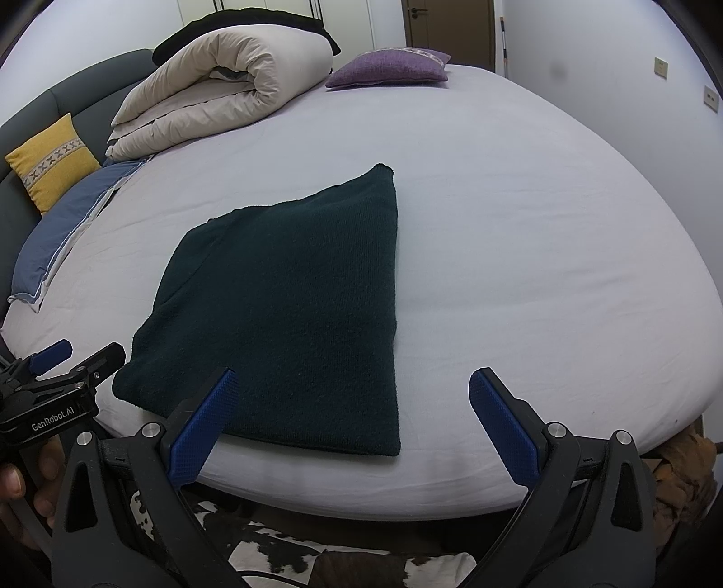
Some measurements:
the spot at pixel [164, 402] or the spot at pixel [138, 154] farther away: the spot at pixel [138, 154]
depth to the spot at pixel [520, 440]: 0.07 m
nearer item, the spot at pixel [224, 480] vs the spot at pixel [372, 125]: the spot at pixel [224, 480]
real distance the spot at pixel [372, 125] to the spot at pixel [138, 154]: 0.92 m
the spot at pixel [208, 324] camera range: 0.21 m
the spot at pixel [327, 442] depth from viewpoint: 0.16 m
